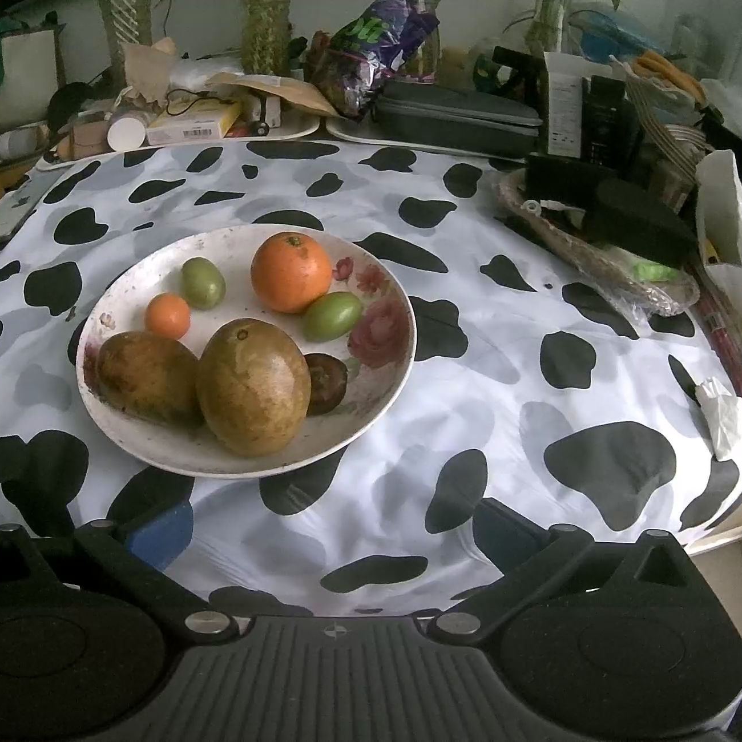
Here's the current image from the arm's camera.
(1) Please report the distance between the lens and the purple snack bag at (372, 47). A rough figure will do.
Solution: 42 cm
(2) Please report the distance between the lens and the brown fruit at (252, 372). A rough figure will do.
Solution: 18 cm
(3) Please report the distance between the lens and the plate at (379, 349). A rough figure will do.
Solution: 26 cm
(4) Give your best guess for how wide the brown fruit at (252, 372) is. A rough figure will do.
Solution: 5 cm
